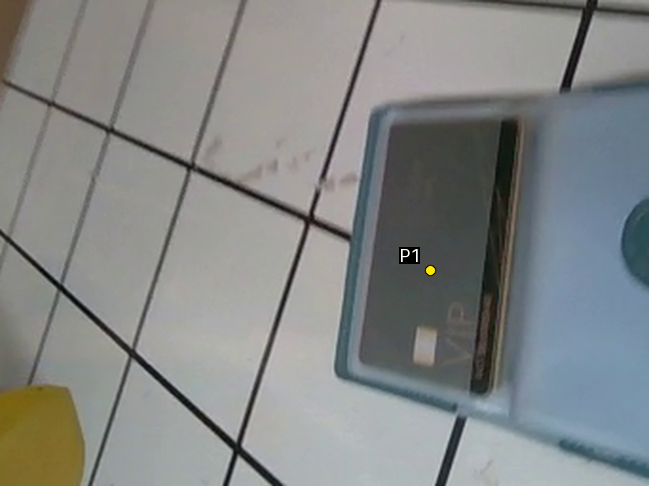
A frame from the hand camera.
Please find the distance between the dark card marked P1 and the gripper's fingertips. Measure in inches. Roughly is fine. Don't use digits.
Six inches

